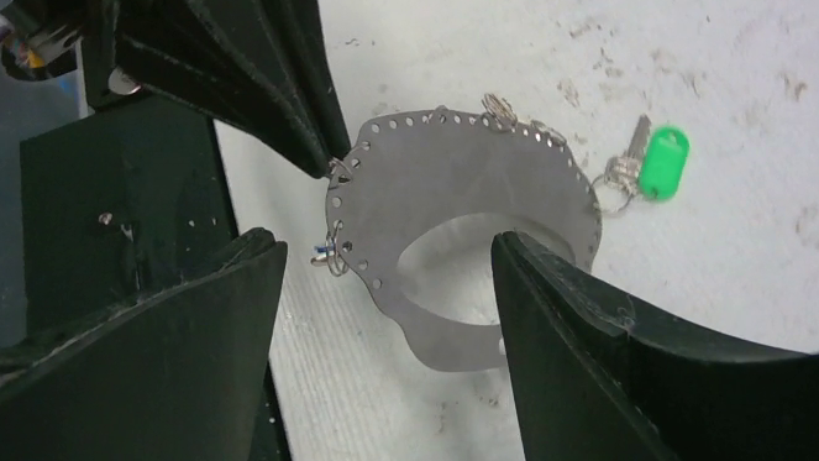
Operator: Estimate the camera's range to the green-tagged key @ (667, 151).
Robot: 31.3 cm
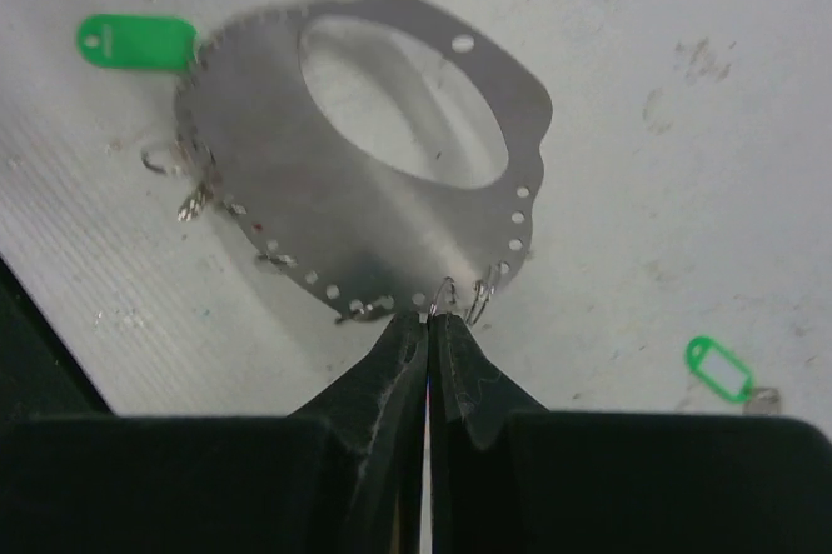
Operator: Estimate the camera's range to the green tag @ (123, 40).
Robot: 23.1 cm
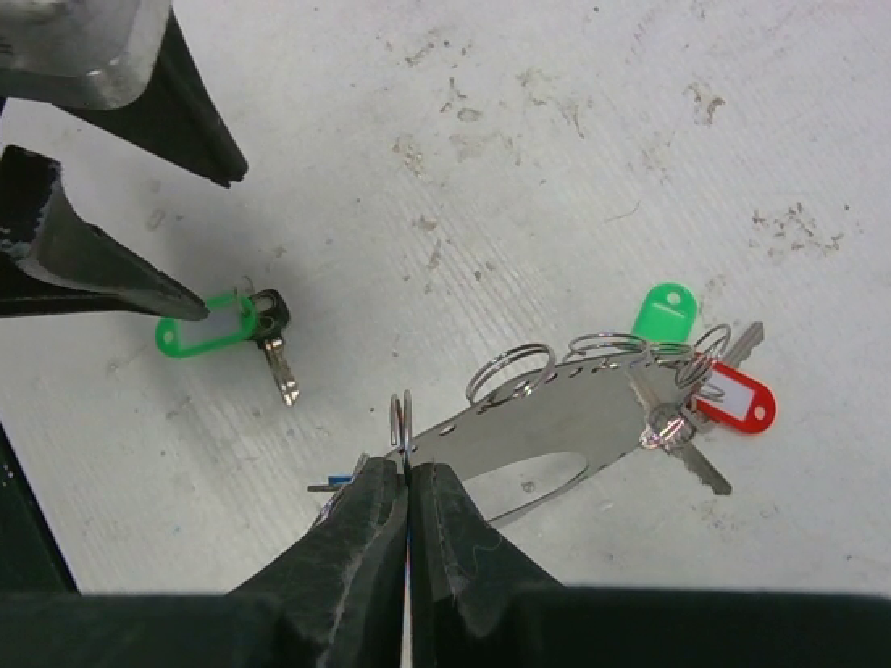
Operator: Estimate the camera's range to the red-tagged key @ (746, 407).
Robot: 28.7 cm
